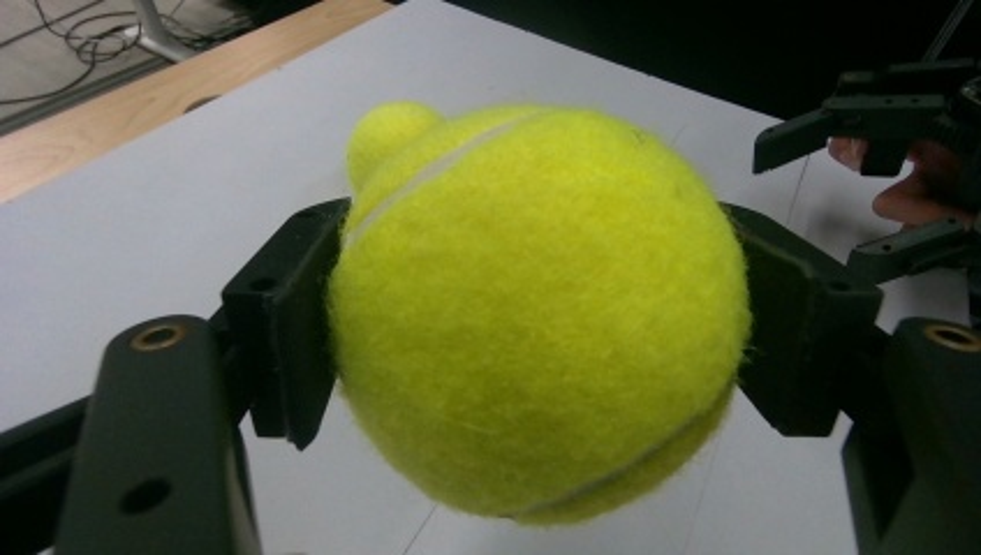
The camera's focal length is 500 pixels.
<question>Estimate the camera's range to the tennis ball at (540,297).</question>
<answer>Maybe 7.1 cm.</answer>
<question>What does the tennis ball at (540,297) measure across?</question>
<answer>Around 6.9 cm across.</answer>
